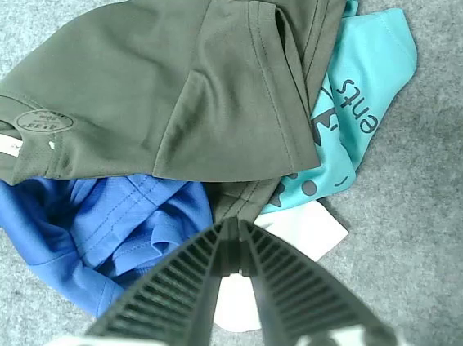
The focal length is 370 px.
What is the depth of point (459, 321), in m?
0.26
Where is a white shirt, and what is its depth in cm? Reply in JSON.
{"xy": [303, 231], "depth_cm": 25.9}
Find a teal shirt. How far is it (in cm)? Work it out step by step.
Position in the image: (361, 107)
Edges: (315, 199), (391, 9)
Apparent size = √((391 - 315)² + (199 - 9)²) = 205 px
Physical size ≈ 14.3 cm
Distance = focal length · physical size / apparent size = 370 · 14.3 / 205 = 25.8 cm
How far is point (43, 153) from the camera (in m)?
0.21
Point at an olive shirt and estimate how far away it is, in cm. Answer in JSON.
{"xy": [164, 92], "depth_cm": 24.4}
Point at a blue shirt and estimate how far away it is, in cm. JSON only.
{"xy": [98, 223], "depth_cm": 22.8}
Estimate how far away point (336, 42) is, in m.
0.26
